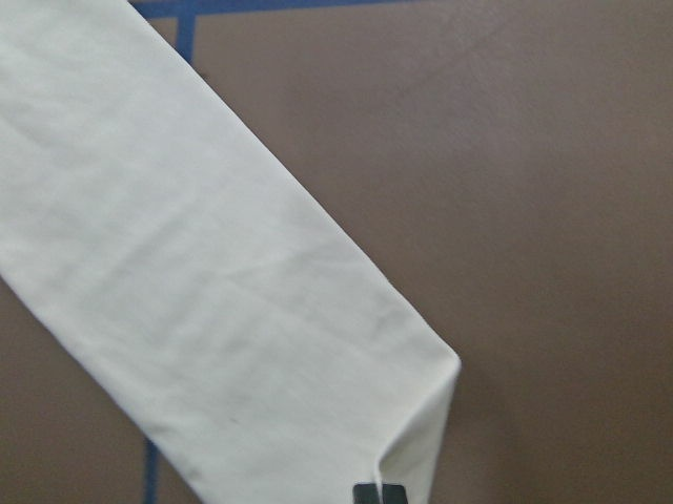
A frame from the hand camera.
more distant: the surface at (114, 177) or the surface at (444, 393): surface at (114, 177)
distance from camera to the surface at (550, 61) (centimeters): 21
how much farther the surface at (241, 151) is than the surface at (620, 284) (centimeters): 3
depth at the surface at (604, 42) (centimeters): 21
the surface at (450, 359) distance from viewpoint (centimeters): 19
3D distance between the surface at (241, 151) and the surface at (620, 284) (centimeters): 17
